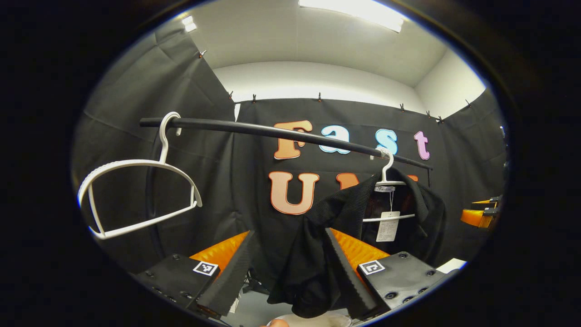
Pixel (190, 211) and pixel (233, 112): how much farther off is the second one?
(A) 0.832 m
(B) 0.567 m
B
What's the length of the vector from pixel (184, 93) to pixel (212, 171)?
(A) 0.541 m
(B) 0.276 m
A
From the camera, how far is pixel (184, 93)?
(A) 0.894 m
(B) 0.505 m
B
